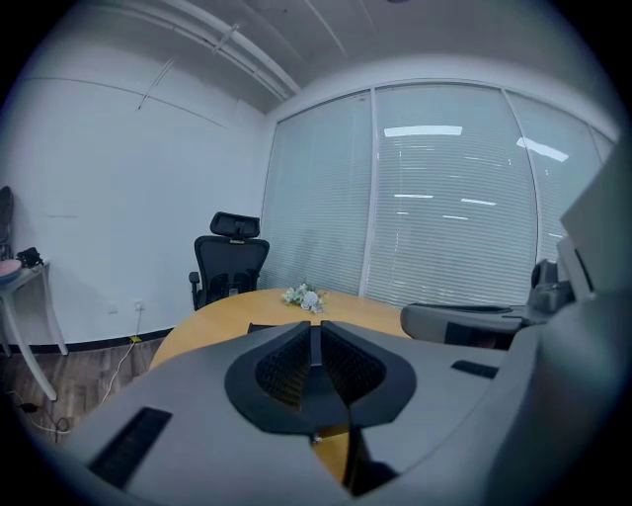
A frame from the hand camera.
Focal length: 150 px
closer to camera (the surface at column 219, row 205 vs the black chair at column 230, row 259):
the black chair at column 230, row 259
Distance (the black chair at column 230, row 259, the surface at column 262, row 163):
1.15 meters
the surface at column 418, row 203 depth value:
0.76 meters
measured depth of the surface at column 276, row 193:
1.38 meters
camera depth of the surface at column 270, row 219:
1.42 meters
the surface at column 262, row 163 z distance from camera:
1.46 meters
camera range to the surface at column 225, row 282:
1.00 meters
camera range to the surface at column 228, row 128:
1.17 meters
